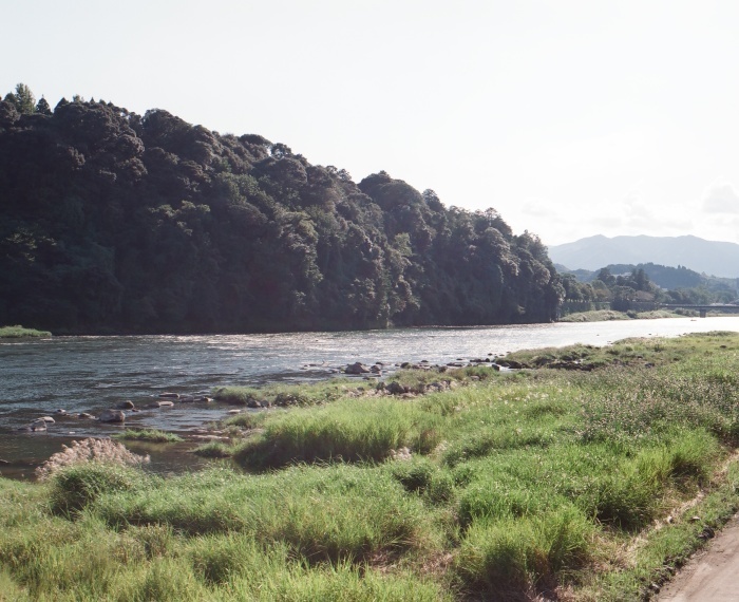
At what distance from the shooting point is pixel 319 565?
6.42 meters

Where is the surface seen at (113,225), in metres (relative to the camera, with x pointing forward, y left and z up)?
(63.75, 27.10, 7.99)

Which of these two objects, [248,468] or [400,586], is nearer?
[400,586]

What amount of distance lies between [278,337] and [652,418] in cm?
5209

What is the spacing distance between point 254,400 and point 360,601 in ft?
62.5

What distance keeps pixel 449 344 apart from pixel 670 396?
144 feet

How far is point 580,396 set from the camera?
13398 millimetres

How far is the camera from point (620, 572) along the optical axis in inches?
239

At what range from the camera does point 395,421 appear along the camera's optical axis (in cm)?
1398

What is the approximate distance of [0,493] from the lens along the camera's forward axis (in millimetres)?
10586

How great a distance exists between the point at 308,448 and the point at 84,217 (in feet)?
185

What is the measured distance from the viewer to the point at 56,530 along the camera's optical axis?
823cm

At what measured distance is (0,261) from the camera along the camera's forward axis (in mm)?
53375

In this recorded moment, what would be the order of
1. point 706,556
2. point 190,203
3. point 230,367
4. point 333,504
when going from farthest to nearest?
point 190,203 > point 230,367 > point 333,504 > point 706,556

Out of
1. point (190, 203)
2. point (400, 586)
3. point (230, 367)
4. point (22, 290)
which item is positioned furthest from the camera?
point (190, 203)

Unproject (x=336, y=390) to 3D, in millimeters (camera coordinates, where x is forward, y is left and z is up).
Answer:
(25172, 1390, -3728)

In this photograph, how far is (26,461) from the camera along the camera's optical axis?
15016 millimetres

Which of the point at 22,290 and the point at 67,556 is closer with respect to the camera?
the point at 67,556

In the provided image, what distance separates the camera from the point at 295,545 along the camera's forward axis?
22.8ft

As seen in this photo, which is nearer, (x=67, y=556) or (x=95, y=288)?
(x=67, y=556)

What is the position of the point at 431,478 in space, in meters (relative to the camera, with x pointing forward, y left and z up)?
(9.08, -0.93, -2.68)

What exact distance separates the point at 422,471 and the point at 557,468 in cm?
216

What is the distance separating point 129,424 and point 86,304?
4116 centimetres
